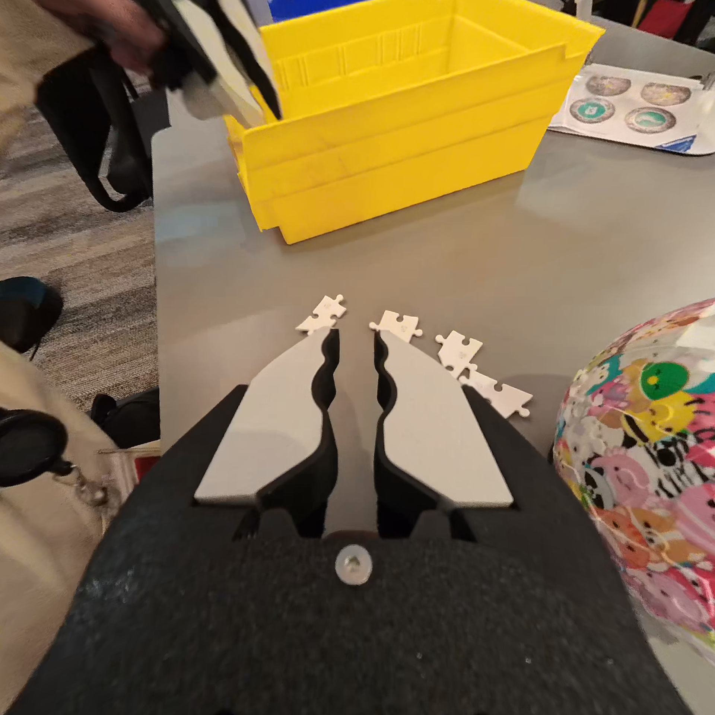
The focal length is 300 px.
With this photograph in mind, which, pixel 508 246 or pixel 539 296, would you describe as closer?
pixel 539 296

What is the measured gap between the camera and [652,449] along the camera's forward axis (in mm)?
86

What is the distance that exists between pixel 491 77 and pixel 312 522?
1.075 ft

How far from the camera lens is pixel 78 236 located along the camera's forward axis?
4.833 feet

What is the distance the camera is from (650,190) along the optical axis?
282 millimetres

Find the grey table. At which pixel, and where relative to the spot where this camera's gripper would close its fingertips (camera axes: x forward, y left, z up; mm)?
[503, 270], offset (108, -122, 62)

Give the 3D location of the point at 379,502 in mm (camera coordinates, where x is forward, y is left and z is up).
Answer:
(171, -13, -83)

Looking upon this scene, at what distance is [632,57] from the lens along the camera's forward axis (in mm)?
419

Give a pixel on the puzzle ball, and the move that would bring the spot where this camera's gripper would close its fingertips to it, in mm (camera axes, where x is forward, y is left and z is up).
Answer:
(638,445), offset (-53, -84, -37)

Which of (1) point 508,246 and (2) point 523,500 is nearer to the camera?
(2) point 523,500

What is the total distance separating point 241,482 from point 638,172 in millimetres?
436

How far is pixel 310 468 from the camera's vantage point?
68 mm

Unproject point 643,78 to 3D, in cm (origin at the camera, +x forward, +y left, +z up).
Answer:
(35.6, -34.0, 33.2)

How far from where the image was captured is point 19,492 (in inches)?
6.86

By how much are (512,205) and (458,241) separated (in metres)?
0.075

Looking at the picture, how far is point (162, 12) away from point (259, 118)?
7.8 cm

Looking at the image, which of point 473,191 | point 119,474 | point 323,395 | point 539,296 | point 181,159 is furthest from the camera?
point 181,159

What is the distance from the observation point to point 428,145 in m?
0.250

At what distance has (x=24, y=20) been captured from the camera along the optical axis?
0.207m
